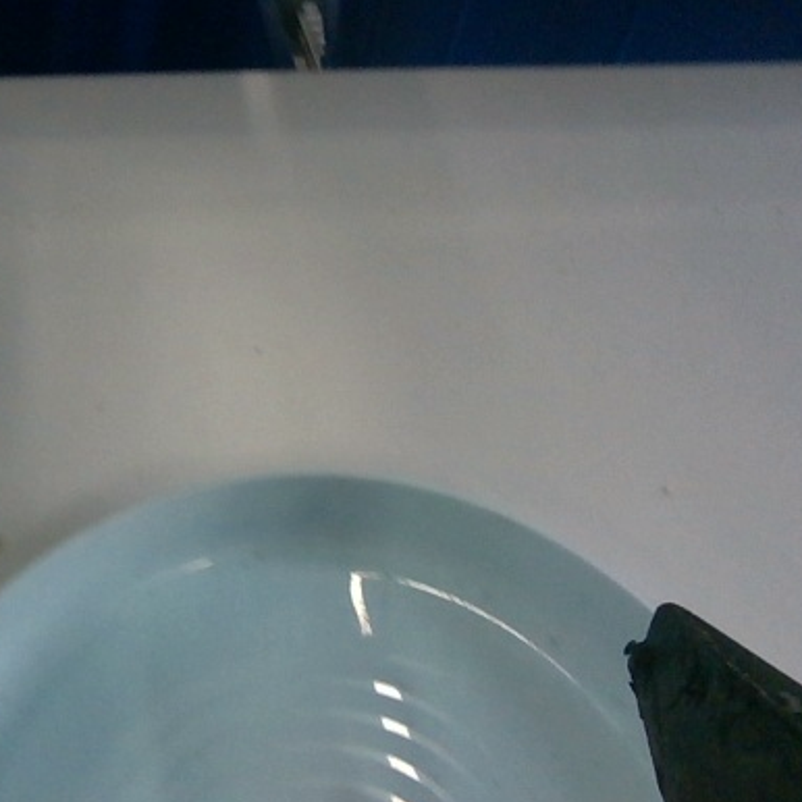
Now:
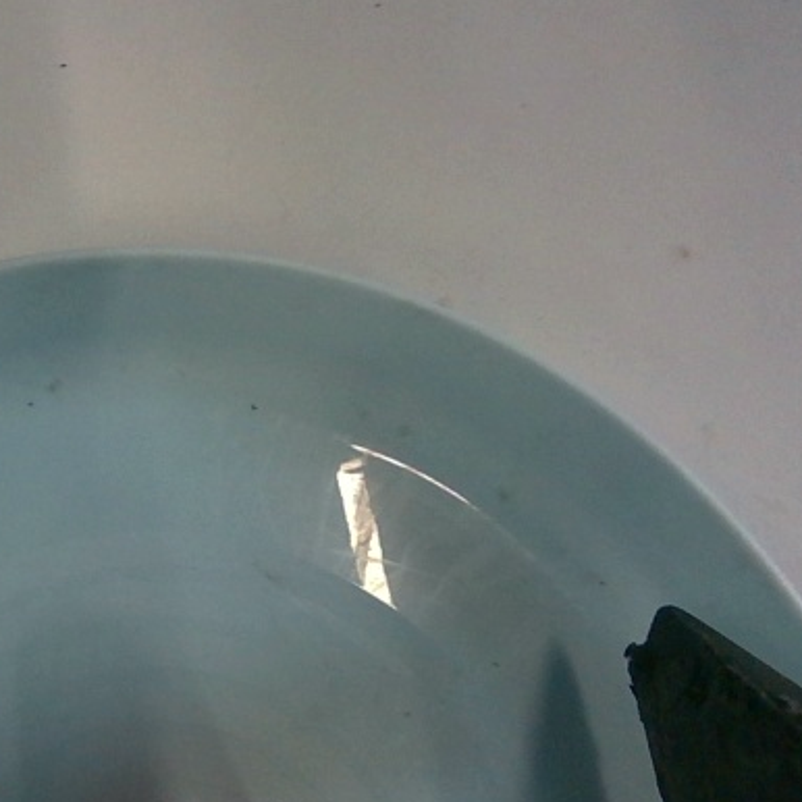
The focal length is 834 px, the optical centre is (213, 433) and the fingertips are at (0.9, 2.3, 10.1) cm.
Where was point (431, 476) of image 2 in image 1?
[508, 627]
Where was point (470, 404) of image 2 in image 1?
[533, 579]
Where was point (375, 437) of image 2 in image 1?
[471, 599]
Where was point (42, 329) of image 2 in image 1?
[262, 517]
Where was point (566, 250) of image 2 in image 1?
[589, 487]
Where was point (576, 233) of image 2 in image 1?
[595, 476]
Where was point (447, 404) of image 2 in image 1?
[518, 578]
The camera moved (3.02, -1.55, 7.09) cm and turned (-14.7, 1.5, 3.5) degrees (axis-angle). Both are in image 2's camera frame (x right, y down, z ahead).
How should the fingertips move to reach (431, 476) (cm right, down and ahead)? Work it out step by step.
Same point in image 1: (508, 627)
Lens distortion: small
With the camera's turn undone = (508, 627) rotated by (14.7, -1.5, -3.5) degrees = (482, 392)
Parallax in y = 392 − 476 = -84 px
Pixels from centre = 392 − 433 = -41 px
Depth = (focal length × move down − pixels from centre × move ahead) / parallax = (834 × (-1.55) − (-41) × 7.09) / (-84) = (-1292.7 − (-290.69)) / (-84) = -1002.01 / (-84) = 11.9 cm
Right of the camera = (x − centre x) × depth / focal length = (431 − 213) × 11.9 / 834 = 3.1 cm
Down from the camera = (y − centre y) × depth / focal length = (476 − 433) × 11.9 / 834 = 0.6 cm
Offset = (right, down, depth) − fingertips = (3.1, 0.6, 11.9) − (0.9, 2.3, 10.1) = (2.2, -1.7, 1.8) cm
If I closed now, would that point be between the fingertips? no
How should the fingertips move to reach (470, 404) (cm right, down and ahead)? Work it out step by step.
Same point in image 1: (533, 579)
Lens distortion: small
With the camera's turn undone = (533, 579) rotated by (14.7, -1.5, -3.5) degrees = (507, 344)
Parallax in y = 344 − 404 = -60 px
Pixels from centre = 344 − 433 = -89 px
Depth = (focal length × move down − pixels from centre × move ahead) / parallax = (834 × (-1.55) − (-89) × 7.09) / (-60) = (-1292.7 − (-631.01)) / (-60) = -661.69 / (-60) = 11.0 cm
Right of the camera = (x − centre x) × depth / focal length = (470 − 213) × 11.0 / 834 = 3.4 cm
Down from the camera = (y − centre y) × depth / focal length = (404 − 433) × 11.0 / 834 = -0.4 cm
Offset = (right, down, depth) − fingertips = (3.4, -0.4, 11.0) − (0.9, 2.3, 10.1) = (2.5, -2.7, 0.9) cm
If I closed now, would that point be between the fingertips? no
